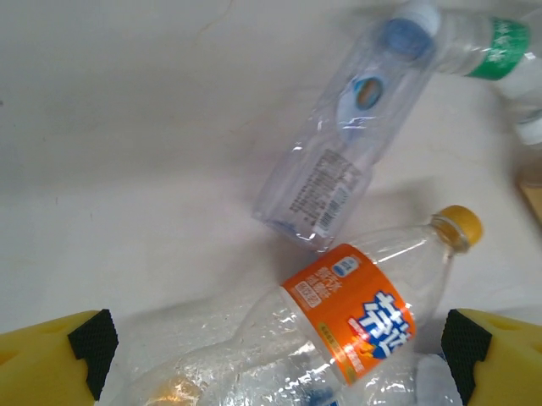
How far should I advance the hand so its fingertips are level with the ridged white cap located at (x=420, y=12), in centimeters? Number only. 18.0
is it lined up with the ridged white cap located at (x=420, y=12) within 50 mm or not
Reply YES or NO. NO
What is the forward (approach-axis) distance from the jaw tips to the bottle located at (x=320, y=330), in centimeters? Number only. 5.8
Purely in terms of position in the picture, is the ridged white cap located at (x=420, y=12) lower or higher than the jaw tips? higher
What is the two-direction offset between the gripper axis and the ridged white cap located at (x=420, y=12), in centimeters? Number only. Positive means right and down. [9.5, -9.1]
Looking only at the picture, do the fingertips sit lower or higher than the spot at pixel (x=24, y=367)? higher
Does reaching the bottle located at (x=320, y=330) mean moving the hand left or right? right
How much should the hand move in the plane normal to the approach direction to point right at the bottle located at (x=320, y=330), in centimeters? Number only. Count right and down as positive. [2.4, 6.3]
